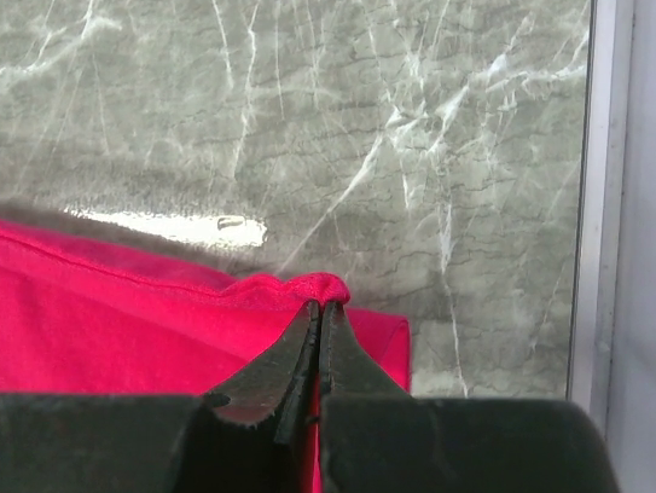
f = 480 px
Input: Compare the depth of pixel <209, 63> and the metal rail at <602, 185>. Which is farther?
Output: pixel <209, 63>
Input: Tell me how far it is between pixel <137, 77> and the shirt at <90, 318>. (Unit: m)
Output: 0.129 metres
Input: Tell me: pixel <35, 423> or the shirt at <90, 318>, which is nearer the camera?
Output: pixel <35, 423>
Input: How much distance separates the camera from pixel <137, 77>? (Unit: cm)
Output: 25.4 centimetres
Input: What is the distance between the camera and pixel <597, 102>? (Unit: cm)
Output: 21.3 centimetres
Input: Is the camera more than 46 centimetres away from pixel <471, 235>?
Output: no
